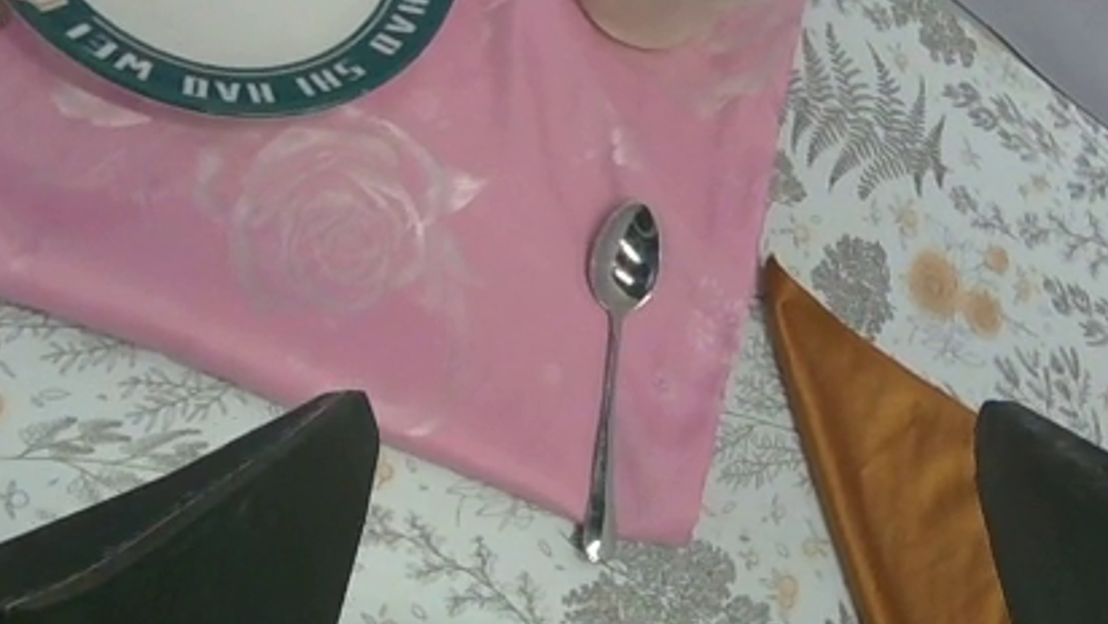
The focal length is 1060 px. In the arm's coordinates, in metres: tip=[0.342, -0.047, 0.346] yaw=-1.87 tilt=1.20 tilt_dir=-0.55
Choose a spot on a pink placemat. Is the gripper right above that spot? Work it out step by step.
Pink placemat: at (388, 246)
Going straight down, the gripper lands at: (249, 510)
Gap right in the image ~ 0.045 m
Gap up in the image ~ 0.114 m
Image right, in the arm's axes = (cos(yaw), sin(yaw)) = (cos(-1.87), sin(-1.87)) = (-0.295, -0.956)
Image up, in the arm's axes = (-sin(yaw), cos(yaw)) = (0.956, -0.295)
Move = gap right * image right + gap up * image up = 0.045 * (-0.295, -0.956) + 0.114 * (0.956, -0.295) = (0.096, -0.077) m
Target = tip + move = (0.342, -0.047) + (0.096, -0.077) = (0.438, -0.124) m
Distance to move = sqrt(0.096**2 + (-0.077)**2) = 0.123 m
Lined up (within 0.02 m)? 0.123 >= 0.02, so no
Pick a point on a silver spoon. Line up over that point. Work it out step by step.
Silver spoon: at (627, 246)
Going straight down, the gripper lands at: (249, 510)
Gap right in the image ~ 0.154 m
Gap up in the image ~ 0.127 m
Image right, in the arm's axes = (cos(yaw), sin(yaw)) = (cos(-1.87), sin(-1.87)) = (-0.295, -0.956)
Image up, in the arm's axes = (-sin(yaw), cos(yaw)) = (0.956, -0.295)
Move = gap right * image right + gap up * image up = 0.154 * (-0.295, -0.956) + 0.127 * (0.956, -0.295) = (0.076, -0.185) m
Target = tip + move = (0.342, -0.047) + (0.076, -0.185) = (0.418, -0.232) m
Distance to move = sqrt(0.076**2 + (-0.185)**2) = 0.200 m
Lined up already (within 0.02 m)? 0.200 >= 0.02, so no
